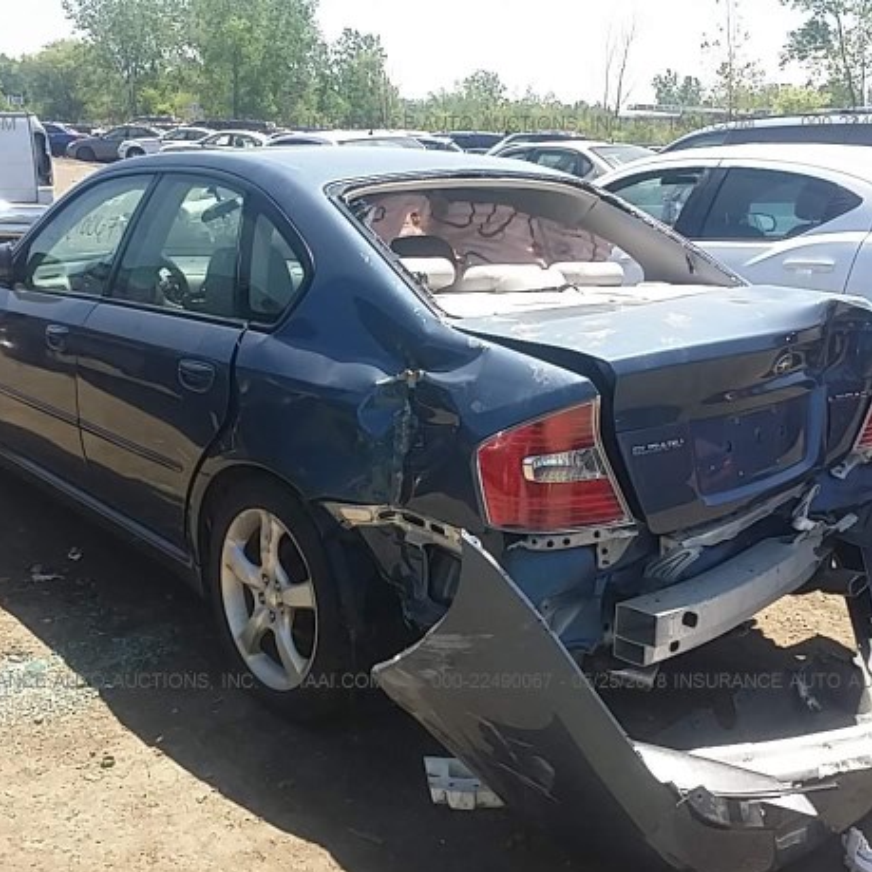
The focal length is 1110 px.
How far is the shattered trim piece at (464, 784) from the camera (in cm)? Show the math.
Opposite edges: (429, 796), (502, 801)
True span ~ 17.3 cm
Apparent span = sqrt((502 - 429)**2 + (801 - 796)**2) = 73 px
Depth = focal length * true span / apparent span = 1110 * 17.3 / 73 = 263.1 cm
